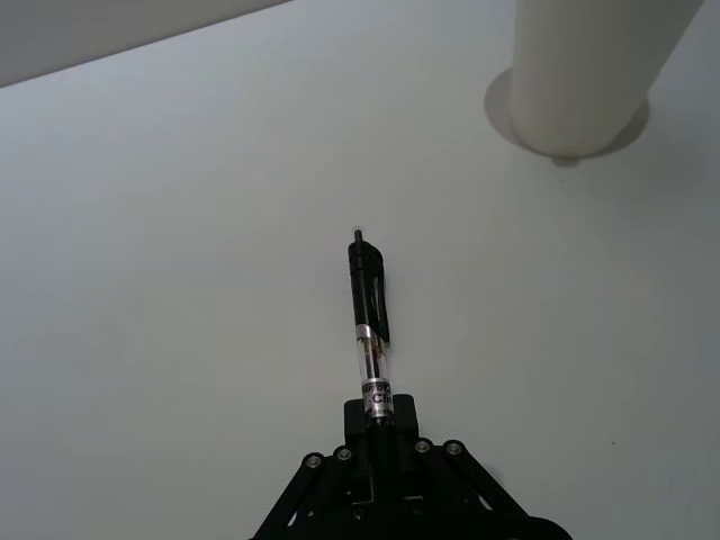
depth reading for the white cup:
19.1 cm
